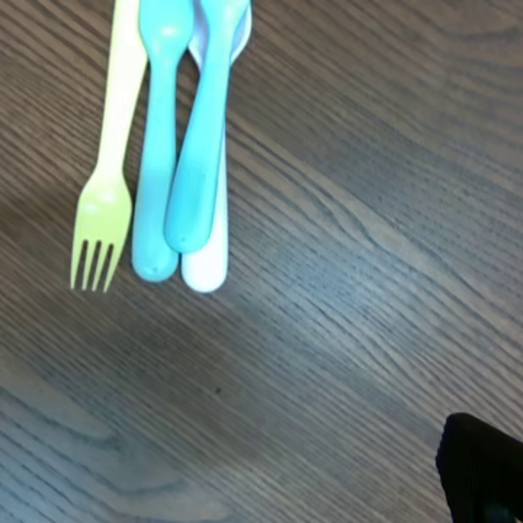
1. Which direction word would mislead someone about where the yellow fork located at x=105, y=205 is relative to the spoon located at x=205, y=262, right or left?
right
2. Would you disagree or agree with calling it a mistake to say the yellow fork located at x=105, y=205 is right of the gripper from the camera's view?
agree
